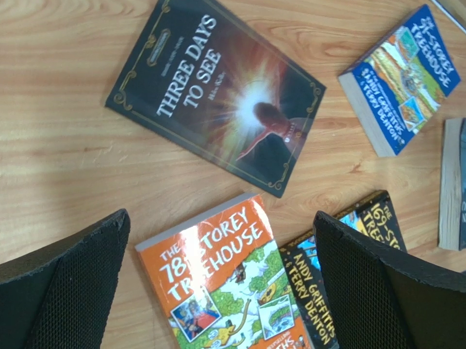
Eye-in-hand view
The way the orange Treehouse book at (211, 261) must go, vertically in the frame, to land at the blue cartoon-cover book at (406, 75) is up.
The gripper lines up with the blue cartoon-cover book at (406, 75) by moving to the right.
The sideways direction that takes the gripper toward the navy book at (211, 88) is left.
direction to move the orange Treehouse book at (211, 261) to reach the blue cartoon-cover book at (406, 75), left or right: right
